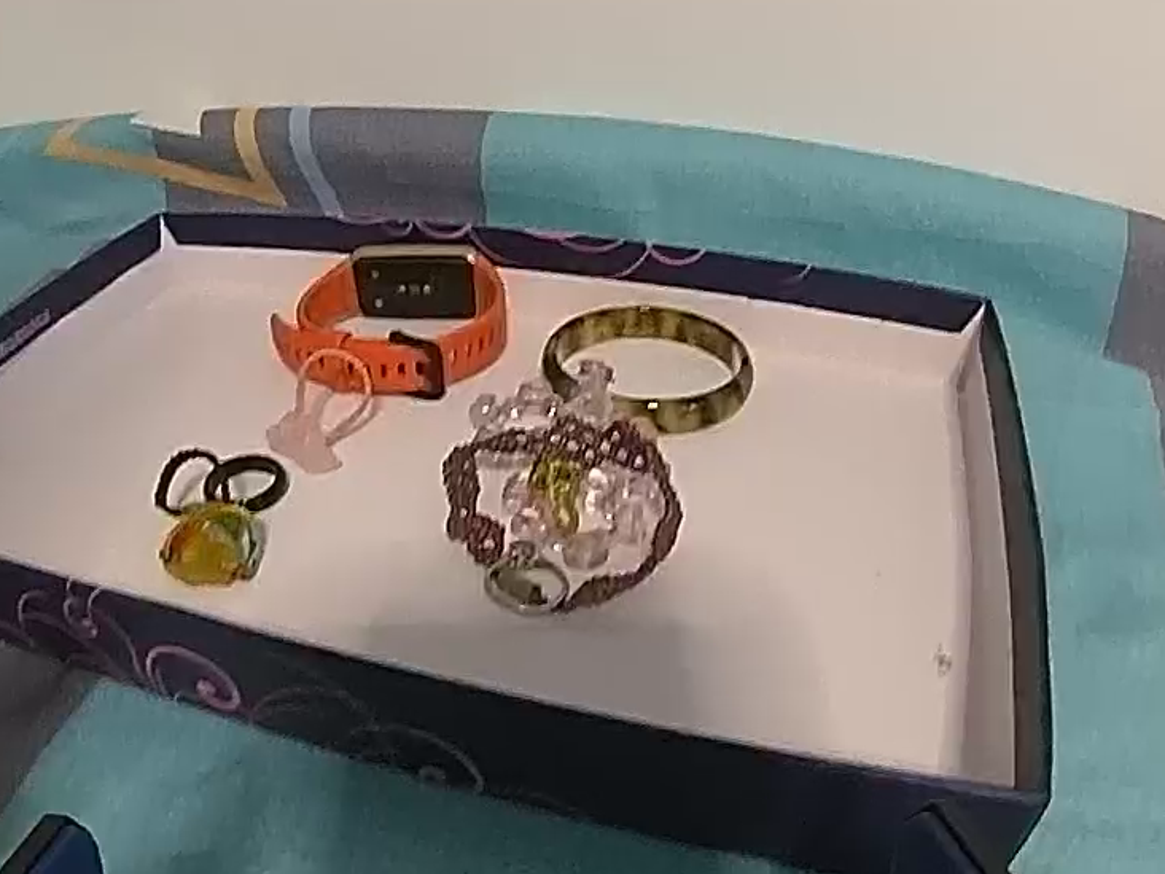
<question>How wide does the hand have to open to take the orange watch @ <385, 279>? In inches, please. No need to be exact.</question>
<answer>3</answer>
